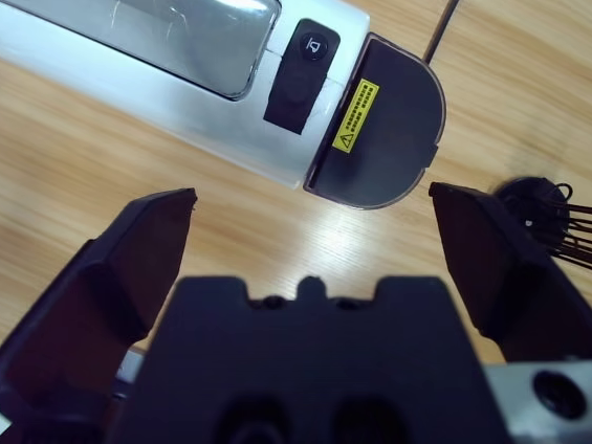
I'm curious how wide the black button at (313, 45) is.
Answer: Roughly 1.2 cm.
Distance between the black button at (313, 45) and the yellow label at (355, 115) please
Answer: Around 6.5 cm.
Hey, which is nearer the camera, the black button at (313, 45) or the yellow label at (355, 115)?
Answer: The black button is in front.
